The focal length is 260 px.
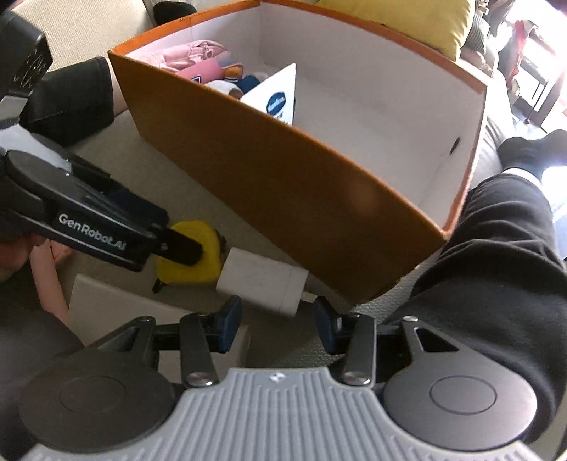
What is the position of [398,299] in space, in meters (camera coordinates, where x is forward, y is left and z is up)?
(0.184, -0.089, -0.047)

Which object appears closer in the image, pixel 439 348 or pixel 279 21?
pixel 439 348

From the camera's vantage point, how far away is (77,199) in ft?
0.297

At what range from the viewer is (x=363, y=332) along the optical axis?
0.259 feet

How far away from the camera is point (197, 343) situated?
7.2 cm

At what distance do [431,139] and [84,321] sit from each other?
0.358m

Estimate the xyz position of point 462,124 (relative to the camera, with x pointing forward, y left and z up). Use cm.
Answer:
(19.7, -17.8, 11.2)

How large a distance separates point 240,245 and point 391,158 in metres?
0.160

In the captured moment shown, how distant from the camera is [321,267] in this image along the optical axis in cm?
17.0

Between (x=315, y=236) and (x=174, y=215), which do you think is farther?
(x=174, y=215)

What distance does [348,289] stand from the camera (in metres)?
0.167

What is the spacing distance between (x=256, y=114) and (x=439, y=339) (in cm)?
10.8

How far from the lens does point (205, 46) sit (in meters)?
0.196

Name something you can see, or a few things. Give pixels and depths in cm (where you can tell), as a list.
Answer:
- blue oval label [278,94]
- white rectangular plug adapter [262,279]: 16.3 cm
- pink soft toy [191,57]: 18.8 cm

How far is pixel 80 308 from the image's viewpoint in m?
0.154

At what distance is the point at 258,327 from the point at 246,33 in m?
0.322

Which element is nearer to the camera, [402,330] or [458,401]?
[458,401]

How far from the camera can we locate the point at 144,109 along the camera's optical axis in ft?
0.604
